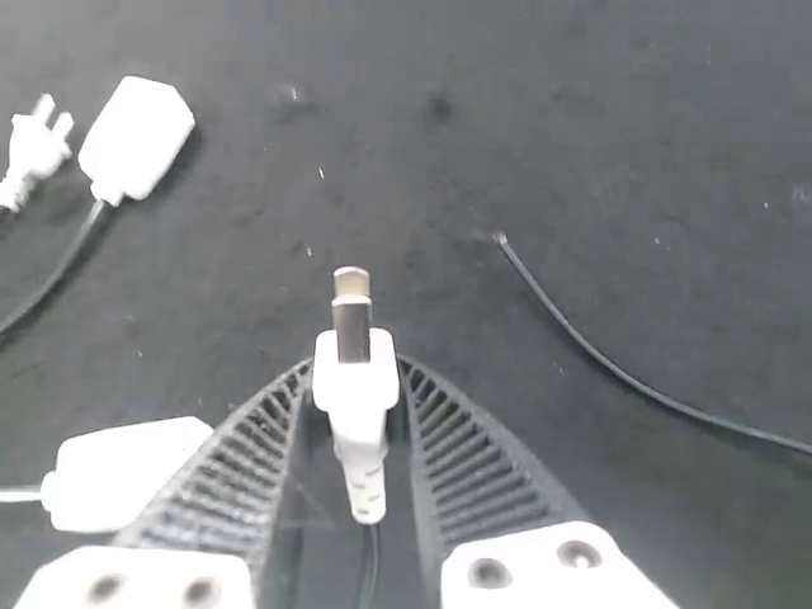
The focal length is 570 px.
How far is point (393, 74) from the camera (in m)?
0.28
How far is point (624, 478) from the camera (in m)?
0.18
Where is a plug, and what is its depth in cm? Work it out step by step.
Position in the image: (357, 381)
Opposite edges: (314, 395), (397, 395)
Size in pixels = 397 - 314 = 83 px
Actual size ≈ 1.7 cm
Depth = focal length · actual size / size in pixels = 570 · 1.7 / 83 = 11.7 cm
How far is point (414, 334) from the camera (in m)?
0.21
